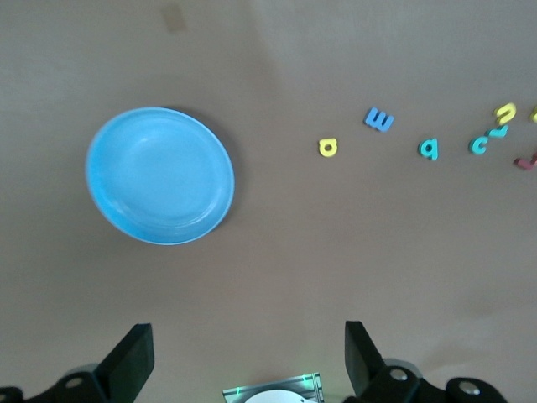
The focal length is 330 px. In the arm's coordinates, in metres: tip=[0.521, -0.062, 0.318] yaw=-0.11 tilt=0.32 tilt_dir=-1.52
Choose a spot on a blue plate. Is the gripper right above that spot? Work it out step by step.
Blue plate: pixel (160, 176)
Where the gripper would land: (250, 157)
Gap right in the picture ~ -0.129 m
Gap up in the picture ~ -0.022 m
Picture right, in the arm's axes = (cos(yaw), sin(yaw)) = (cos(-0.11), sin(-0.11)) = (0.994, -0.110)
Picture up, in the arm's axes = (-sin(yaw), cos(yaw)) = (0.110, 0.994)
Move = gap right * picture right + gap up * picture up = -0.129 * (0.994, -0.110) + (-0.022) * (0.110, 0.994) = (-0.131, -0.008) m
New position = tip + move = (0.521, -0.062) + (-0.131, -0.008) = (0.390, -0.070) m
Distance to move = sqrt((-0.131)**2 + (-0.008)**2) = 0.131 m
Lined up (within 0.02 m)? 0.131 >= 0.02, so no
